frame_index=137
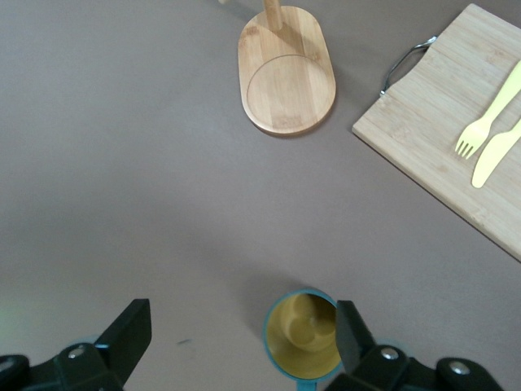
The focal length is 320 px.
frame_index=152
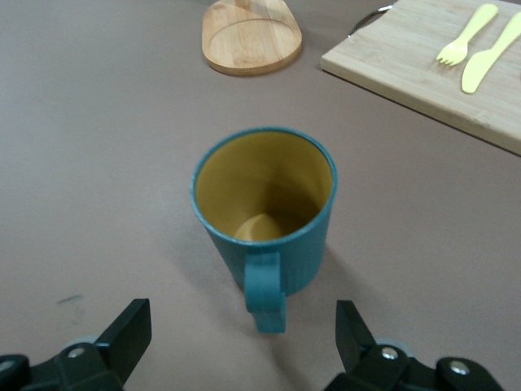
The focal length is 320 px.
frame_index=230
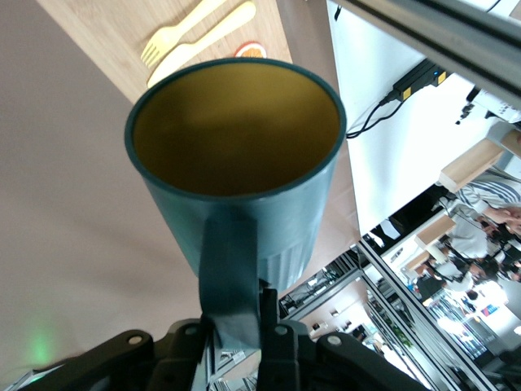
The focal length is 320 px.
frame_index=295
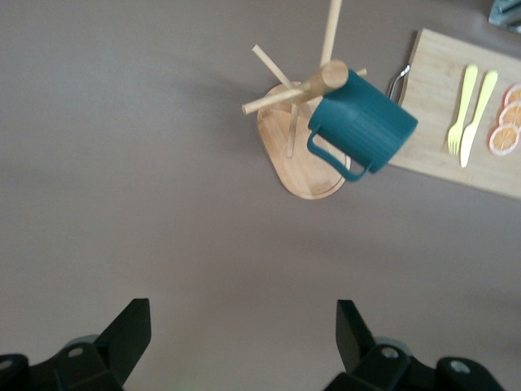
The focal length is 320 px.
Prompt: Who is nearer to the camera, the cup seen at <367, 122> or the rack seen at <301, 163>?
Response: The cup.

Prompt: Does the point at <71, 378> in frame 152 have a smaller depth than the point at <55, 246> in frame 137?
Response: Yes.

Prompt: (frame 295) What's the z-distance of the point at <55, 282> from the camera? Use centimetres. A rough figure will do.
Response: About 59 centimeters.

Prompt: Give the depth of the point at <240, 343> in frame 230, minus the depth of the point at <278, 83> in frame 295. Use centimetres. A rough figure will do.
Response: -43 centimeters.

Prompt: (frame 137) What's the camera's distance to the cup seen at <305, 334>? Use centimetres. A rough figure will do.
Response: About 38 centimeters.

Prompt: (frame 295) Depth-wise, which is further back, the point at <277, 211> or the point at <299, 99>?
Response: The point at <277, 211>.

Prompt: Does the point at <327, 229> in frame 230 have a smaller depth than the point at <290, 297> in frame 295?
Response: No.

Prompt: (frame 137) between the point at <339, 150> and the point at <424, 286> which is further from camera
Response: The point at <339, 150>.

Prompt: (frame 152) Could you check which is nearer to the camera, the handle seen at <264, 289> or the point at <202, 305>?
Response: The handle seen at <264, 289>.

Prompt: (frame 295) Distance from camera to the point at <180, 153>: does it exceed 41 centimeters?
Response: Yes.

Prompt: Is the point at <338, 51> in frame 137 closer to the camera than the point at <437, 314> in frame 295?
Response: Yes.

